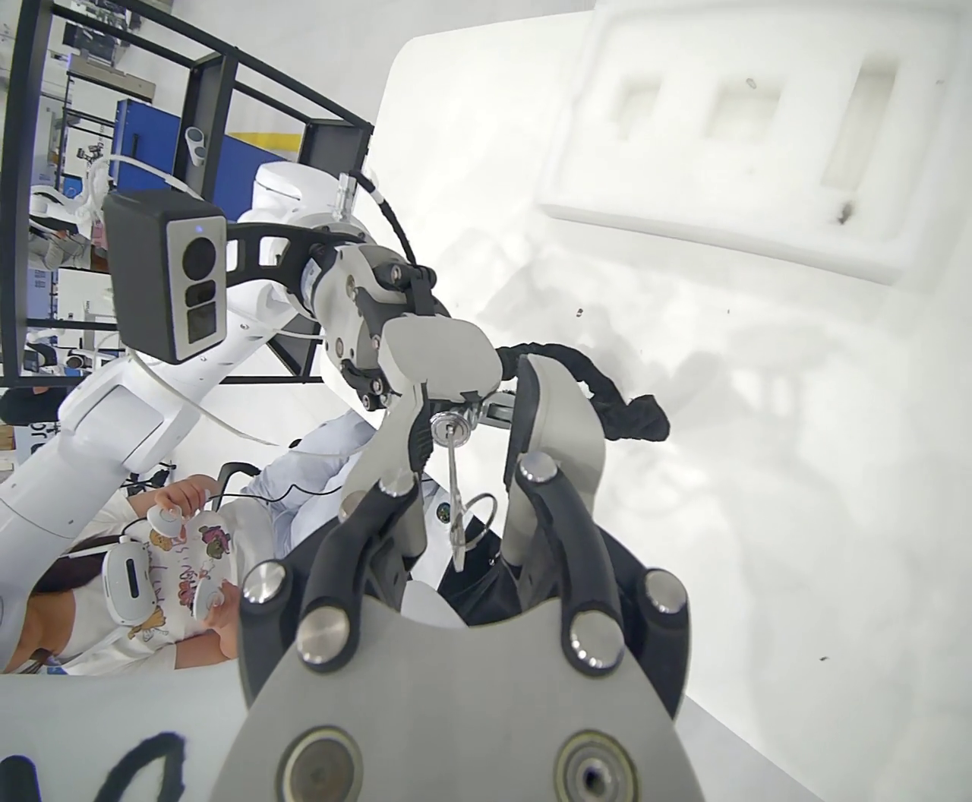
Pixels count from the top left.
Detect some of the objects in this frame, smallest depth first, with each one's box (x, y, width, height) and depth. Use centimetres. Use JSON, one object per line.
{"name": "white foam tray", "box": [537, 0, 435, 283], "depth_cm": 23.6}
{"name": "white VR headset", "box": [68, 535, 89, 92], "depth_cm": 60.4}
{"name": "blue panel", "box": [113, 99, 169, 122], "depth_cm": 132.6}

